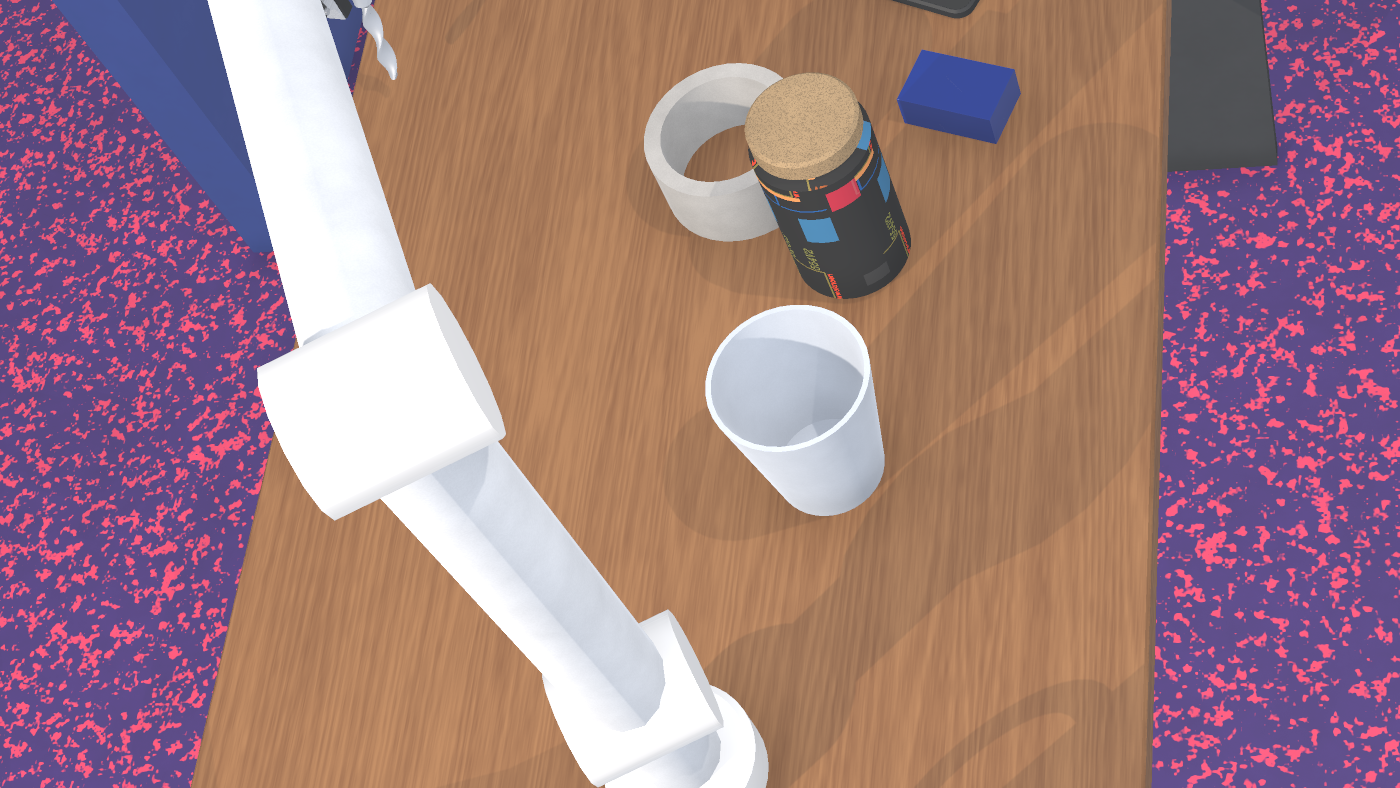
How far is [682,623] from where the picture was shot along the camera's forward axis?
4.138 ft

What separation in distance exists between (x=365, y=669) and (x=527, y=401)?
0.606 ft

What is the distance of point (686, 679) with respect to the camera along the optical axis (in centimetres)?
109.1

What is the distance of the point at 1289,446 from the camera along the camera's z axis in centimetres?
219.2

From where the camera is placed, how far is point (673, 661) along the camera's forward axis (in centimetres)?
109.3

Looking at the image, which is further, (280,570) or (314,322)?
(280,570)

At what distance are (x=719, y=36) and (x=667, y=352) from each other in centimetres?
23.2

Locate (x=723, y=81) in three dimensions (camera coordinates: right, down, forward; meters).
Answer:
(0.014, -0.188, 1.385)

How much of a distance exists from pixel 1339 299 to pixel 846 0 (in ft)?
3.21

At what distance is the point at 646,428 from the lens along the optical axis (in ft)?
4.37

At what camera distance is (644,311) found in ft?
4.50

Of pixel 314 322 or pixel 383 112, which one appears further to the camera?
pixel 383 112

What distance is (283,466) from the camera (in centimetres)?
138.9

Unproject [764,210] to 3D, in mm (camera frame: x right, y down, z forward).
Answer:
(38, -108, 1358)

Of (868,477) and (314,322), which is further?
(868,477)

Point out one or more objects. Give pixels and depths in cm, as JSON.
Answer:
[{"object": "cup", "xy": [797, 401], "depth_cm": 128.0}]

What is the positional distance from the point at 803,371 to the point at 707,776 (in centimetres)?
23.3

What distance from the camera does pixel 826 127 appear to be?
1.23 m
